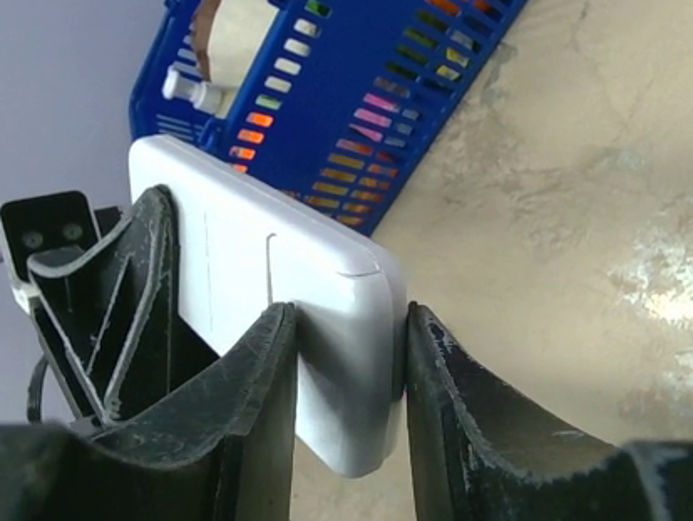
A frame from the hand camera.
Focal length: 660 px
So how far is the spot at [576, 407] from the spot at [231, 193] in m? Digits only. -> 0.331
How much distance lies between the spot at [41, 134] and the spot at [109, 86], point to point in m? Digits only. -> 0.095
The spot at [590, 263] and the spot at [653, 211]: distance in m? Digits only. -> 0.054
